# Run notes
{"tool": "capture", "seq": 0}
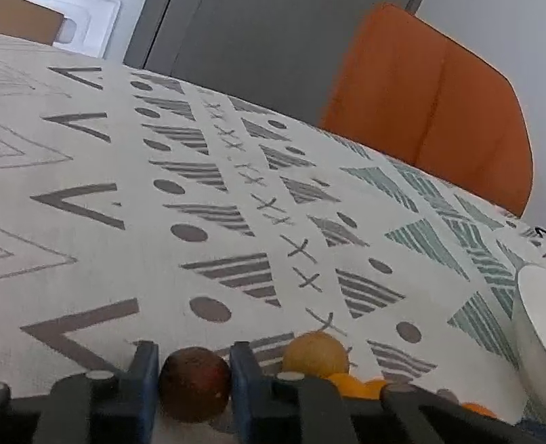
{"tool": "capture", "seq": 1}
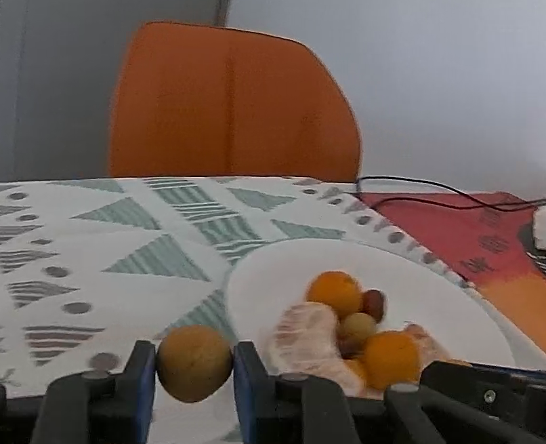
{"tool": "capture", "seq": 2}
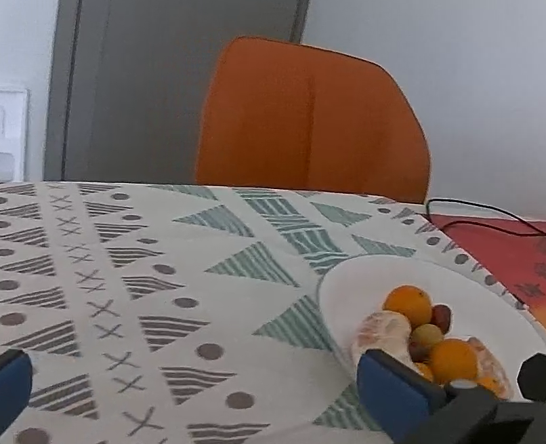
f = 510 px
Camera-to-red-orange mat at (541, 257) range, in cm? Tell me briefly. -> Depth: 67.8 cm.
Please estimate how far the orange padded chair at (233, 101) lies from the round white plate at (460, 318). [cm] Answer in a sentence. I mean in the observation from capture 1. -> It comes to 61.0 cm.
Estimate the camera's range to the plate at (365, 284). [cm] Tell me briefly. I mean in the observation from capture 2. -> Roughly 41.0 cm from the viewpoint.
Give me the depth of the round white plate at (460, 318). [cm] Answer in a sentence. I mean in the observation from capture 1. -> It's roughly 36.8 cm from the lens.
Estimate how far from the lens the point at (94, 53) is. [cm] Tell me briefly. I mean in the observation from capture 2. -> 153.5 cm from the camera.
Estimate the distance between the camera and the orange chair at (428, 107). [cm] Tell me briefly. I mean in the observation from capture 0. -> Looks like 82.7 cm.
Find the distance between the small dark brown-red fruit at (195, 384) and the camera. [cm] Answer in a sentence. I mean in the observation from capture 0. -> I'd estimate 12.6 cm.
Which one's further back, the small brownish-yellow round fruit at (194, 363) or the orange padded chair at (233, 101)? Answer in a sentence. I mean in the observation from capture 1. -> The orange padded chair lies farther out.
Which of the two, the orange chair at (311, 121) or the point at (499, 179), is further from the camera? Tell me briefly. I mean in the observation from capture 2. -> Farther: the point at (499, 179)
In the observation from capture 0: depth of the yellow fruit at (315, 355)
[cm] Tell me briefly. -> Close to 18.7 cm.
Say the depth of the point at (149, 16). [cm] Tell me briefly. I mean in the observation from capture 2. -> Roughly 155.7 cm from the viewpoint.
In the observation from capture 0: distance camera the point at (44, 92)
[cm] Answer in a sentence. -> I'd estimate 30.1 cm.
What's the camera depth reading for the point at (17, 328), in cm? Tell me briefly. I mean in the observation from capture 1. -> About 27.4 cm from the camera.
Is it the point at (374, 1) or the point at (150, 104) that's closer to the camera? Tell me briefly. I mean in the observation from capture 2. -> Should be the point at (374, 1).
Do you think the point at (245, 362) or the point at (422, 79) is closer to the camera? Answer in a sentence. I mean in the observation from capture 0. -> That would be the point at (245, 362).
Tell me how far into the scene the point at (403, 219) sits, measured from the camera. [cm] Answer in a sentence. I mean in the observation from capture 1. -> The depth is 62.7 cm.
